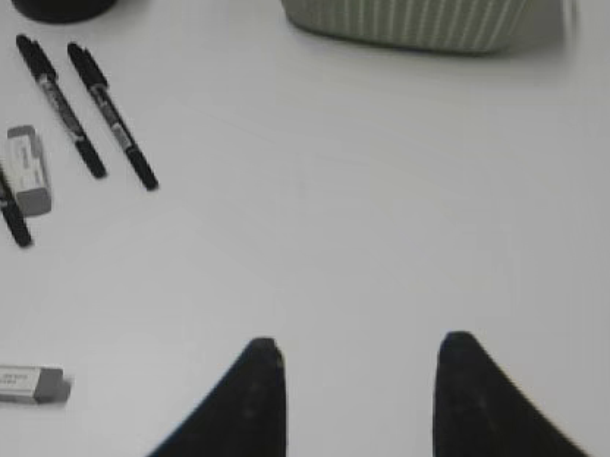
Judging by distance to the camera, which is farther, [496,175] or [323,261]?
[496,175]

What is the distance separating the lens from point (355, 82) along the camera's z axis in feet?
1.587

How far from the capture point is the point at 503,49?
50.7cm

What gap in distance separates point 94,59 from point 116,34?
1.38 inches

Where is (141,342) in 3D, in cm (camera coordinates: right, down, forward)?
(-8.1, 5.7, 36.7)

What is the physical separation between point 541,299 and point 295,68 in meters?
0.227

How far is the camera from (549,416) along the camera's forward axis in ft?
1.122

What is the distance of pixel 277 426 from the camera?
105 mm

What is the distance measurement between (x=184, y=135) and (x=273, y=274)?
11.7cm

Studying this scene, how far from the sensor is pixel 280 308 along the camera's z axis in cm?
37.8

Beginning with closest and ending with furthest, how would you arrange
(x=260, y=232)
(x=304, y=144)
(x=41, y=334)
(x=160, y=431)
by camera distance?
(x=160, y=431) → (x=41, y=334) → (x=260, y=232) → (x=304, y=144)

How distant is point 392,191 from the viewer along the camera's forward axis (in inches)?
16.79

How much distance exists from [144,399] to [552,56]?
0.358 meters

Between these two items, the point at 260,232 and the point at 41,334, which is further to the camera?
the point at 260,232

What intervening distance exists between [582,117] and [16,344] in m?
0.362

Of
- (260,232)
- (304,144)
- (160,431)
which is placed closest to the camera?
(160,431)

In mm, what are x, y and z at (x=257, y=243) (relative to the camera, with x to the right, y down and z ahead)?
(-26, 9, 403)

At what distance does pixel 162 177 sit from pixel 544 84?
26.2cm

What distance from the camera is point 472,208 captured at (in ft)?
1.372

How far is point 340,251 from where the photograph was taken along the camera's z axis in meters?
0.400

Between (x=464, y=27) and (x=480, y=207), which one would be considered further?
(x=464, y=27)

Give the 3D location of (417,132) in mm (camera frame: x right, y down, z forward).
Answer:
(72, -61, 456)

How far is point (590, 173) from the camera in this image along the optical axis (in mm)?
436
